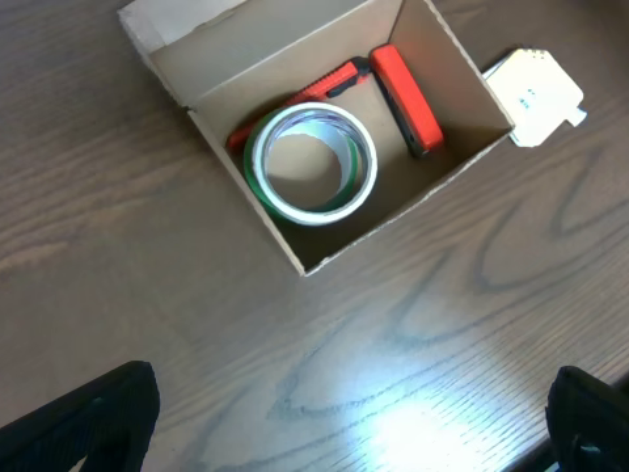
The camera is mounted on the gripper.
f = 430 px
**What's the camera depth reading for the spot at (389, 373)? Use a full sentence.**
The spot at (389, 373) has a depth from the camera of 37.6cm.

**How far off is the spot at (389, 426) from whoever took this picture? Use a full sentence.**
The spot at (389, 426) appears at a camera distance of 37.1cm.

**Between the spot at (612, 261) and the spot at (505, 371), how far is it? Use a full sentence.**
The estimated distance from the spot at (612, 261) to the spot at (505, 371) is 15.7cm.

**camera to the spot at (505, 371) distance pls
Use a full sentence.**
The spot at (505, 371) lies at roughly 38.1cm from the camera.

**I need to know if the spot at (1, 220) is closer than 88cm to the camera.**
Yep

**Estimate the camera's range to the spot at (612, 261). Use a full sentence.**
The spot at (612, 261) sits 39.7cm from the camera.

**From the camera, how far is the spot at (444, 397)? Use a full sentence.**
The distance from the camera to the spot at (444, 397) comes out to 37.6cm.

